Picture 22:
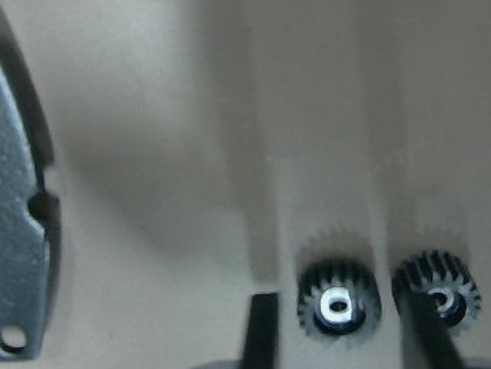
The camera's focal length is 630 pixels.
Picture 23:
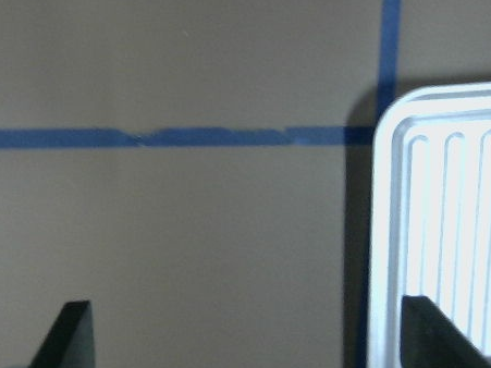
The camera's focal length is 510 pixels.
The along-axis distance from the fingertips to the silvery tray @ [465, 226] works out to 4.7 inches.
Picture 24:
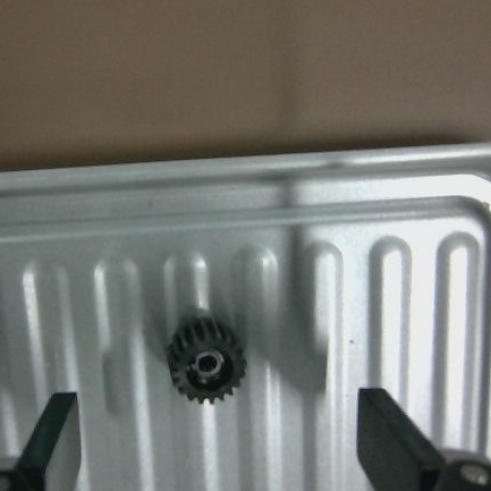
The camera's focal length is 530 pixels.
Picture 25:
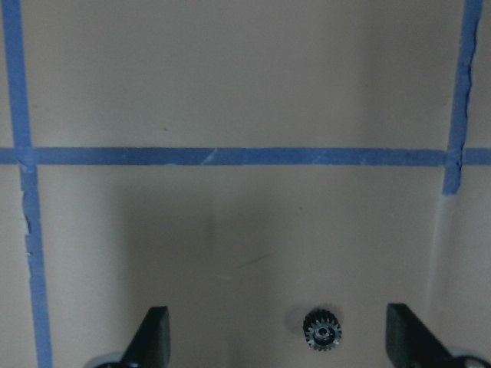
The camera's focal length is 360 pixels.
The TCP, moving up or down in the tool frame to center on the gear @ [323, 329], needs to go 1.4 inches down.
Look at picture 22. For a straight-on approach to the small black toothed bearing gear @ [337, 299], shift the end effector 0.0 inches left and 0.2 inches up.
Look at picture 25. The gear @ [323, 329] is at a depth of 8.4 inches.
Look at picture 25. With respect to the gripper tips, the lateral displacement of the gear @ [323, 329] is 1.3 inches right.
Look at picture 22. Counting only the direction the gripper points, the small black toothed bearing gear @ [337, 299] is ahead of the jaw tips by 0.3 inches.
